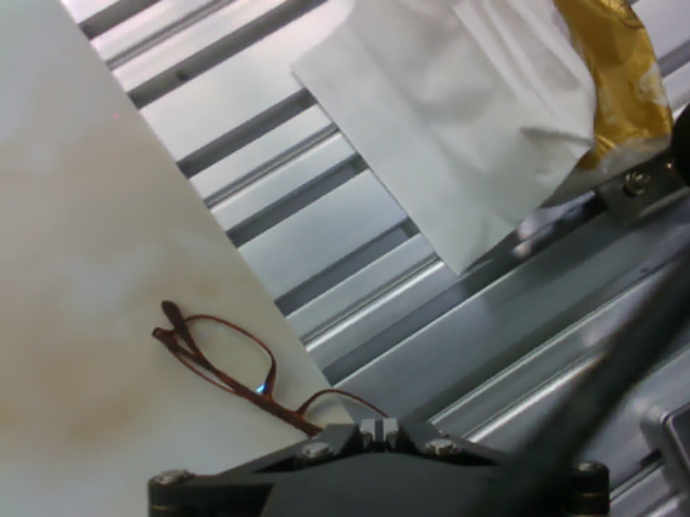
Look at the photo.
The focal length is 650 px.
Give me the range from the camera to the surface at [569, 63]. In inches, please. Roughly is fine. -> 10 inches.
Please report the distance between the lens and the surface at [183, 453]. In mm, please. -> 303 millimetres.
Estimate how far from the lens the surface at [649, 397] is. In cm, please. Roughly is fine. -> 31 centimetres.
